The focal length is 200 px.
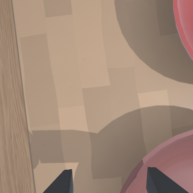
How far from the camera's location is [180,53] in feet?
0.58

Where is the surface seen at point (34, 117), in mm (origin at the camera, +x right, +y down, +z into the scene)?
(-53, 18, 175)

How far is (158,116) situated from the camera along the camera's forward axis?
0.17 metres

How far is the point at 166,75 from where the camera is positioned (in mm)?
176

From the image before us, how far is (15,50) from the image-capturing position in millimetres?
788

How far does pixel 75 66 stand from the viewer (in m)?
0.17

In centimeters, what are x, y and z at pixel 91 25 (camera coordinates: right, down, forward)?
(-0.4, -6.1, 17.6)

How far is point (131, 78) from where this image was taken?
175mm

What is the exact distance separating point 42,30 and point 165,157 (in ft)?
0.48

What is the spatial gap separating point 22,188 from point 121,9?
0.80m

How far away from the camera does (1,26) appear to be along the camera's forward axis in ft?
2.59

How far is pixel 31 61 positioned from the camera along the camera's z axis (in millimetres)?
175

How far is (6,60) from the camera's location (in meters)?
0.79

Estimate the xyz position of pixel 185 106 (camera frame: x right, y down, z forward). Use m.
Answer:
(0.076, 0.008, 0.175)
